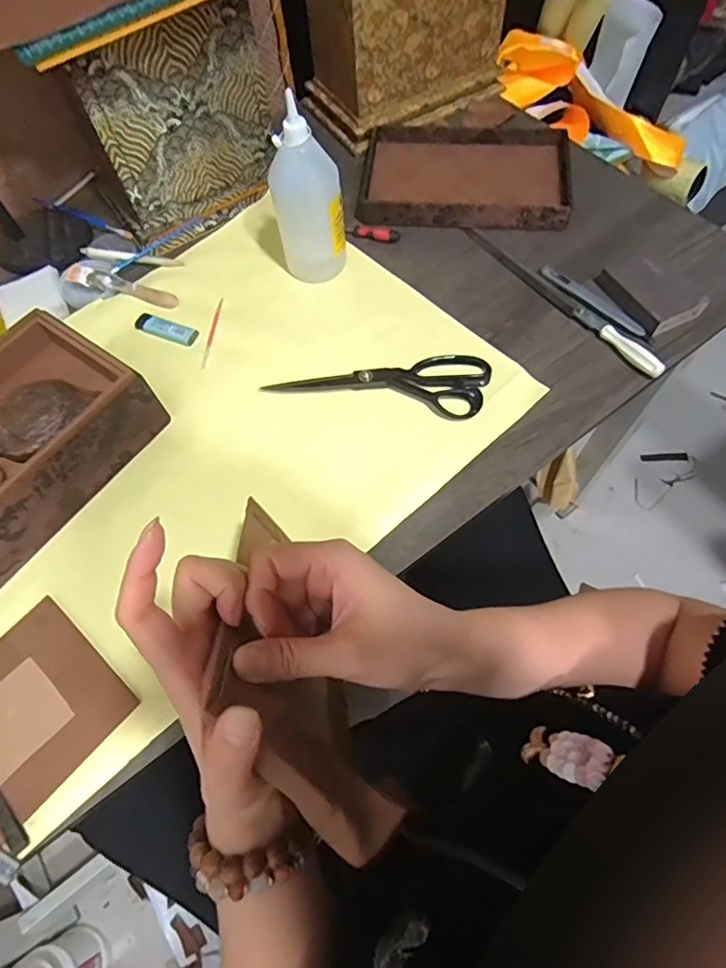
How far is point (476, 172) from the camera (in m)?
0.69
